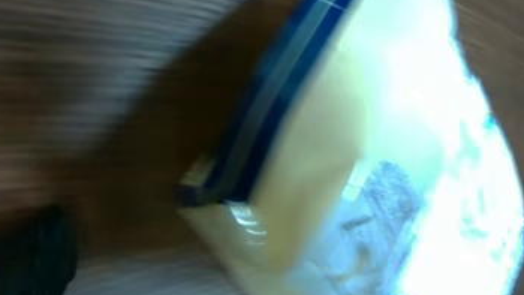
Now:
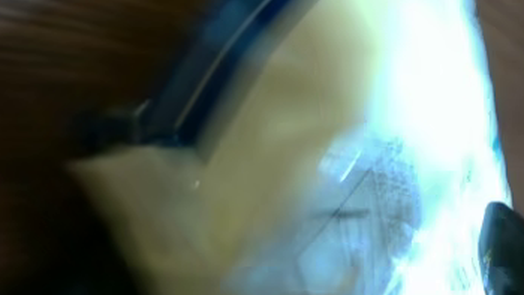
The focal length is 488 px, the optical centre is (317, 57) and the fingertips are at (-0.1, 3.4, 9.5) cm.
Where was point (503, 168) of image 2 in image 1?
[504, 139]
